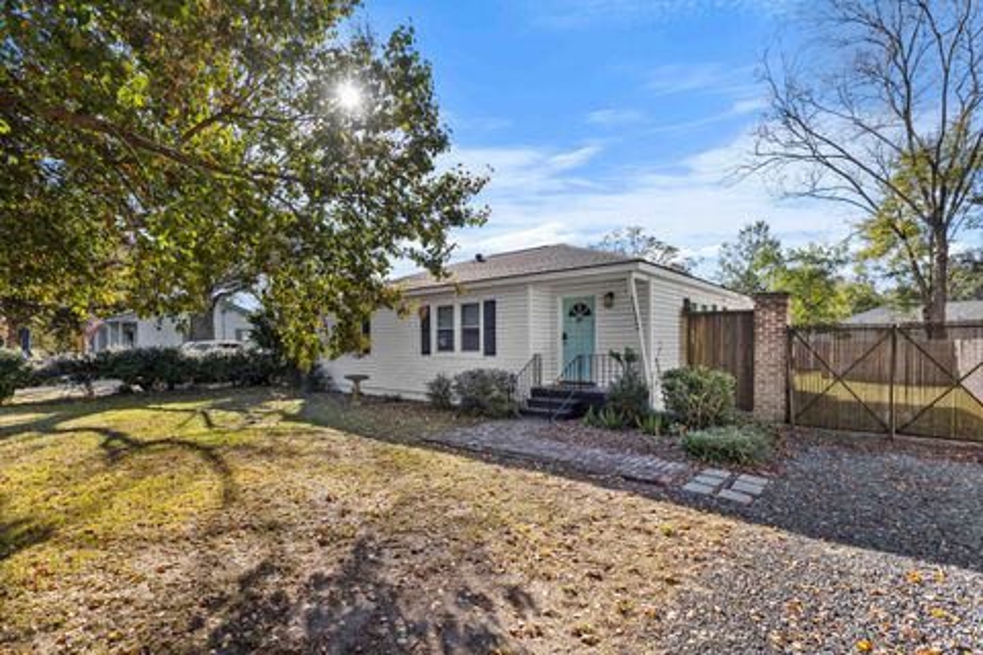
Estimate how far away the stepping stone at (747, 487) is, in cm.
536.7
